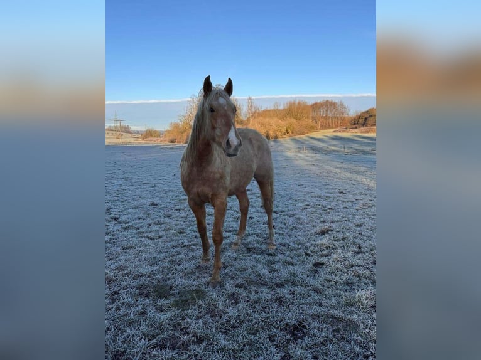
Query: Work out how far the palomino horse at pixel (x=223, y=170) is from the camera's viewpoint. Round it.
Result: 2.5 m
